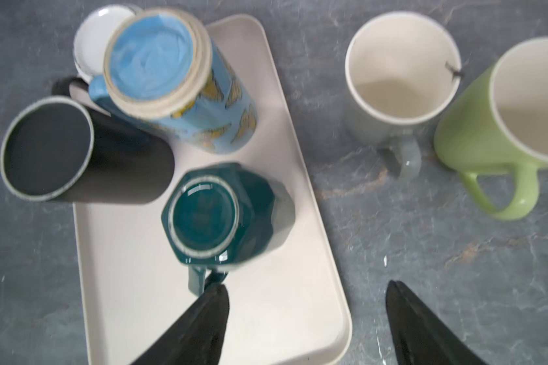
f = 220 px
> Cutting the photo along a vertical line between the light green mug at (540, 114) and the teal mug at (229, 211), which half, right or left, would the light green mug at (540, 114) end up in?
right
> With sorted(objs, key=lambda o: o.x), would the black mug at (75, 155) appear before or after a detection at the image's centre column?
before
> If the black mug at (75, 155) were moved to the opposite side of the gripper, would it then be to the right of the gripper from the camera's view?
yes
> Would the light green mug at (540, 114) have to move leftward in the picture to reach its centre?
yes
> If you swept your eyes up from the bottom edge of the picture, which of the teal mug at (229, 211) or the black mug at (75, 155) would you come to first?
the teal mug
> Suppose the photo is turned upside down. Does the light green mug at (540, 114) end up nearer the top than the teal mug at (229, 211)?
no
